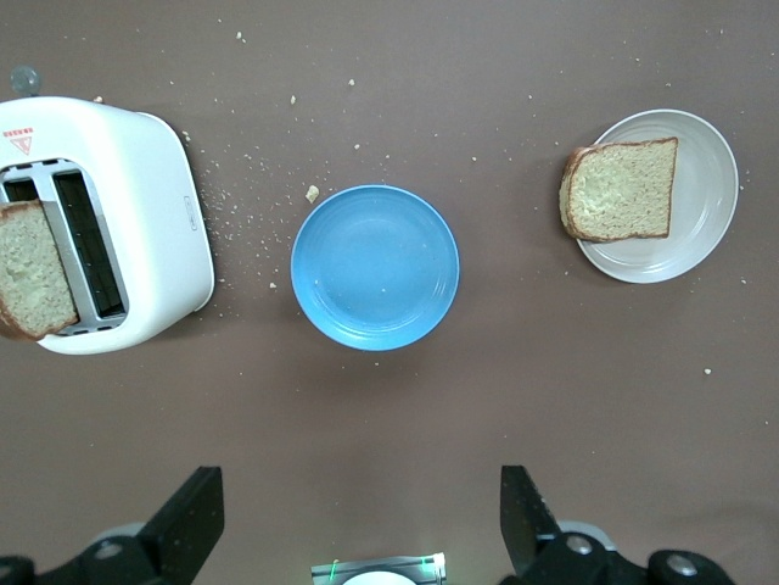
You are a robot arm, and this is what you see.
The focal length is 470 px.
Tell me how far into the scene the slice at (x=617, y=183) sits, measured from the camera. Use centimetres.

about 52cm

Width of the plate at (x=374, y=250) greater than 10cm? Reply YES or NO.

YES

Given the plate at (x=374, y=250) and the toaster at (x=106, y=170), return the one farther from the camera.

the plate

